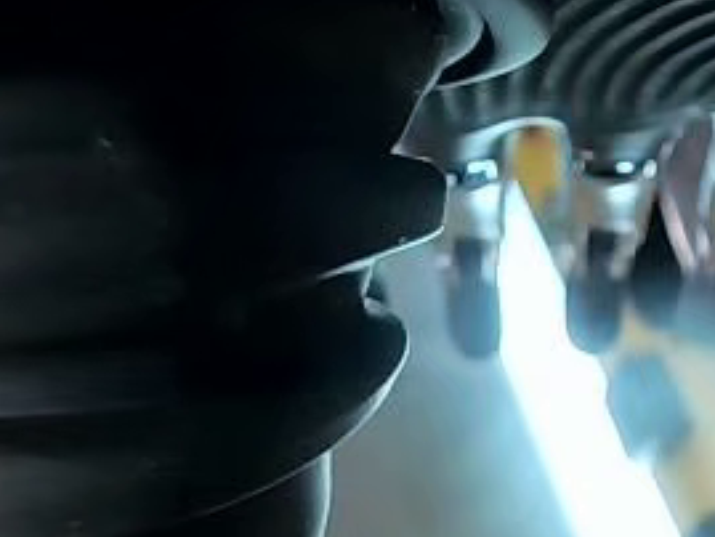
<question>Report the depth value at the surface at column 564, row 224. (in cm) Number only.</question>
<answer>15.9</answer>
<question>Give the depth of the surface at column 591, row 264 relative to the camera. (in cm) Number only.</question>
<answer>15.9</answer>
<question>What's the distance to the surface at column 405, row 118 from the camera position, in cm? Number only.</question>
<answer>7.4</answer>
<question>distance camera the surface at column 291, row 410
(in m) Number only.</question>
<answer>0.069</answer>
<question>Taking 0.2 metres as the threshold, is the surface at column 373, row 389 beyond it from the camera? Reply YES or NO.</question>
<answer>NO.</answer>
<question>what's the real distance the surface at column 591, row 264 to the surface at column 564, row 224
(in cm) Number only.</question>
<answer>1.0</answer>
